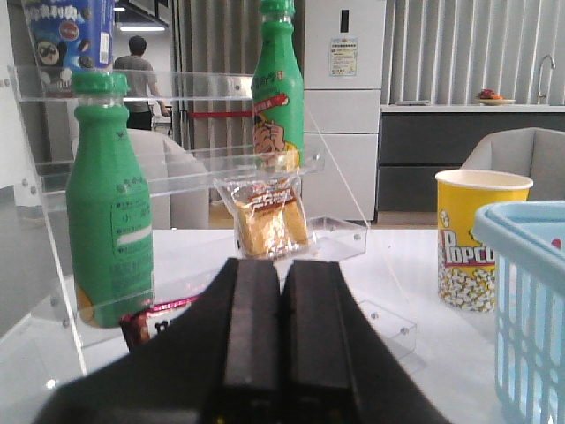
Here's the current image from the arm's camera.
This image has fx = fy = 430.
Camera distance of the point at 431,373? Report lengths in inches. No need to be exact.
Somewhere near 18 inches.

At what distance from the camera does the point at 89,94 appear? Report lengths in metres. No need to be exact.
The point at 89,94 sits about 0.33 metres away.

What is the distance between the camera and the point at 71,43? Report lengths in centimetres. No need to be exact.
44 centimetres from the camera.

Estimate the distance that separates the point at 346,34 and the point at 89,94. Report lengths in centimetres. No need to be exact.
Approximately 311 centimetres.

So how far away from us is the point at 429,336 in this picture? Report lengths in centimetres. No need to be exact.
54 centimetres, roughly.

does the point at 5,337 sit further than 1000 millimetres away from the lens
no

